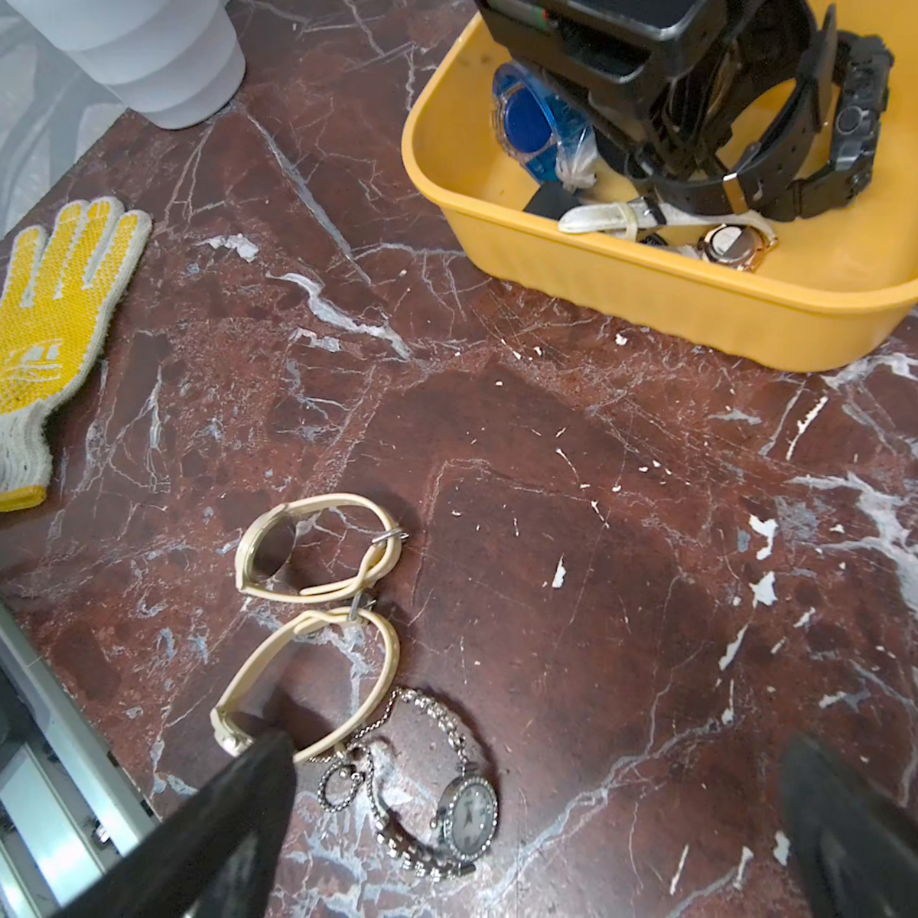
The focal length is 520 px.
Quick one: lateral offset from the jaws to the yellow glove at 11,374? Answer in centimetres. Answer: 34.4 to the left
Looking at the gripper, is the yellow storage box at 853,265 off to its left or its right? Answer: right
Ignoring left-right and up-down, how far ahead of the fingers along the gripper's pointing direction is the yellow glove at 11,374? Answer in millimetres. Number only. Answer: 261
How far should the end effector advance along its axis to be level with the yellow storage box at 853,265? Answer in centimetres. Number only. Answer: 19.4
